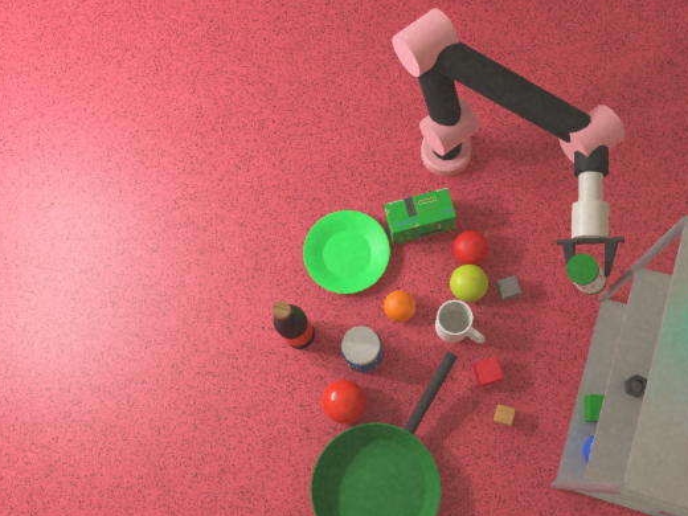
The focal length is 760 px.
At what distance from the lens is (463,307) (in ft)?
4.713

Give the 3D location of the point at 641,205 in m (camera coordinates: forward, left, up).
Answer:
(1.528, -0.597, 0.105)

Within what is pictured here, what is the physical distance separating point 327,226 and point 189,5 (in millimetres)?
611

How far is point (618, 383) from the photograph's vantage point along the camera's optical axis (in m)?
1.203

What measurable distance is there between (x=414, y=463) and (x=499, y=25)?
94.1cm

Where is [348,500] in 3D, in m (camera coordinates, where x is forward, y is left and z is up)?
(1.411, -0.008, -0.455)

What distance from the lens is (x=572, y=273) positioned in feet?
4.128

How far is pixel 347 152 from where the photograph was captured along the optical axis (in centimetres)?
161.1

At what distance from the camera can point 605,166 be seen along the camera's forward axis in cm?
133.5

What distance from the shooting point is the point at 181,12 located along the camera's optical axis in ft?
5.695

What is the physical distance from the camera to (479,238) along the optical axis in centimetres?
147.5

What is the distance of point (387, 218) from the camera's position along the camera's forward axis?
154.1 centimetres

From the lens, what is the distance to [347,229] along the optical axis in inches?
61.36

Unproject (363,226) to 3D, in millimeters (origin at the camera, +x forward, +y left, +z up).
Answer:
(1551, -39, 62)
